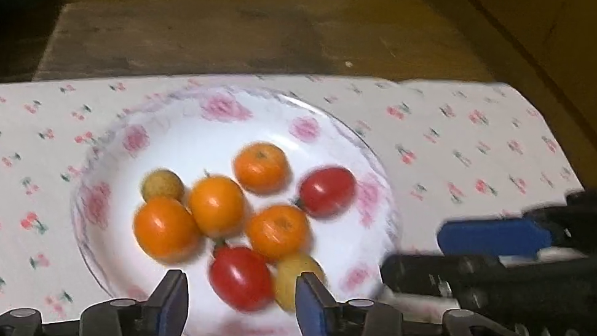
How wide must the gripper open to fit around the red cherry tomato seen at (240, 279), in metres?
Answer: 0.032 metres wide.
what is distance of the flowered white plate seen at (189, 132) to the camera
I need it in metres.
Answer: I'd say 0.314 metres.
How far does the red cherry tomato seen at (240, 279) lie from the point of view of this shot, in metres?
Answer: Roughly 0.229 metres from the viewpoint.
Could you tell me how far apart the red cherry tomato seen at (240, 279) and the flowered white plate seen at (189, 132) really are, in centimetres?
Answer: 12.4 centimetres
